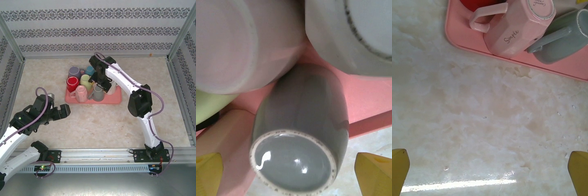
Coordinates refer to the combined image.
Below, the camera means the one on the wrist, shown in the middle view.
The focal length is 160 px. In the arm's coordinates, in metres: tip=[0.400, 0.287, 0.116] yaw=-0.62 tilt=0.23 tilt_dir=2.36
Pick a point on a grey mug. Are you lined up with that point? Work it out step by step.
Grey mug: pixel (300, 134)
Spot straight below the gripper: (289, 160)
Gap right in the image: about 0.006 m
Gap up in the image: about 0.020 m
Image right, in the arm's axes = (cos(yaw), sin(yaw)) = (cos(-0.62), sin(-0.62)) = (0.814, -0.581)
Image up, in the arm's axes = (-sin(yaw), cos(yaw)) = (0.581, 0.814)
Move = gap right * image right + gap up * image up = 0.006 * (0.814, -0.581) + 0.020 * (0.581, 0.814) = (0.017, 0.013) m
Target = tip + move = (0.400, 0.287) + (0.017, 0.013) = (0.417, 0.300) m
Distance to move = sqrt(0.017^2 + 0.013^2) = 0.021 m
Lined up (within 0.02 m)? 0.021 >= 0.02, so no
